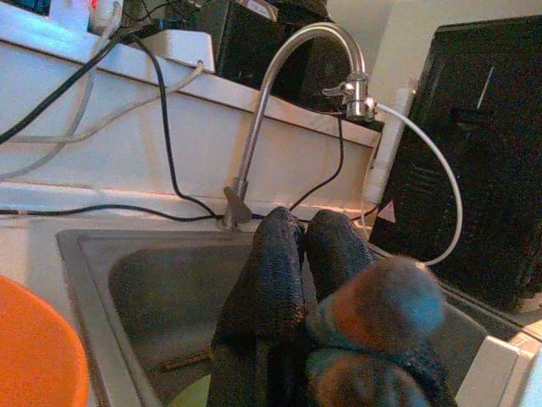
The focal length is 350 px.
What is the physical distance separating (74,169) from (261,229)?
472 millimetres

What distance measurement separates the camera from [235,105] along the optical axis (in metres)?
0.556

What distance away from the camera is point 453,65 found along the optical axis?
61.4 centimetres

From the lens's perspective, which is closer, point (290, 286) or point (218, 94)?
point (290, 286)

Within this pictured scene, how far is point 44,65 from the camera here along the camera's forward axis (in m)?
0.404

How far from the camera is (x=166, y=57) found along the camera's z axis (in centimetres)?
45.8

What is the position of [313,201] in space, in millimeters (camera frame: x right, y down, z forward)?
(98, -9, 795)

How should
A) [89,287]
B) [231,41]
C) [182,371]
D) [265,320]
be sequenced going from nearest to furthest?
[265,320]
[89,287]
[182,371]
[231,41]

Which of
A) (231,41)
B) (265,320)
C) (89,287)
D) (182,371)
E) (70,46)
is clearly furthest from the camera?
(231,41)

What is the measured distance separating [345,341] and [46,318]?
0.191m

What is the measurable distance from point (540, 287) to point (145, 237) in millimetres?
631

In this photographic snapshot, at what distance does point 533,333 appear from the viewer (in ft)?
1.633

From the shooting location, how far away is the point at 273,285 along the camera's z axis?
0.207 feet

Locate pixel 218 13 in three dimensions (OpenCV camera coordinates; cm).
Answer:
(-10.1, -36.1, 64.0)

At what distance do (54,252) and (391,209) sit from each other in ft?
1.917

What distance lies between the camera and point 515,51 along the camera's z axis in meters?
0.546

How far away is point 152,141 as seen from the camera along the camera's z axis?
51.6 cm

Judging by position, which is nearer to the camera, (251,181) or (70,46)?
(70,46)

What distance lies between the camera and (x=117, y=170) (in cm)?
50.4

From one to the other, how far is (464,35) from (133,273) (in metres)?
0.672

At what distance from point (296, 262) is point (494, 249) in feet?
2.018

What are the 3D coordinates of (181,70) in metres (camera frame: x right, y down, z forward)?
(-0.126, -0.188, 0.478)

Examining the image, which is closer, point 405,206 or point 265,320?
point 265,320
